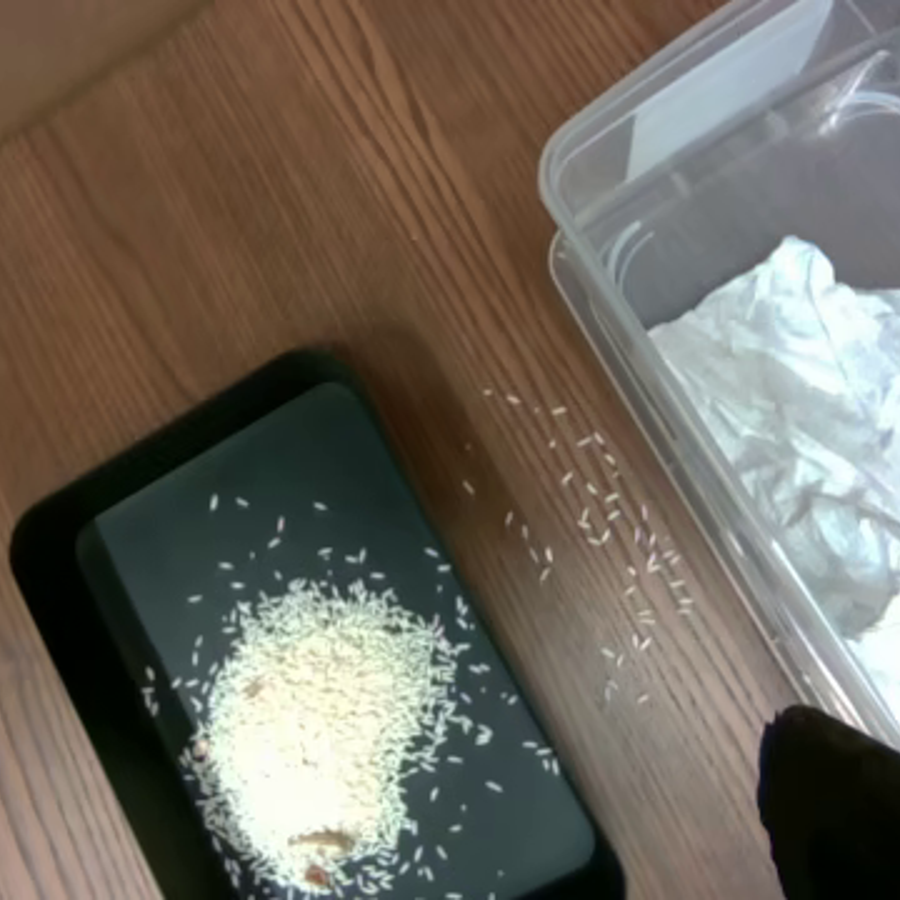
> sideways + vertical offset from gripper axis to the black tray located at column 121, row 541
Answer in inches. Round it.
5 in left; 6 in down.
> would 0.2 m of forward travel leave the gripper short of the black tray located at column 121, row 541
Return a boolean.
True
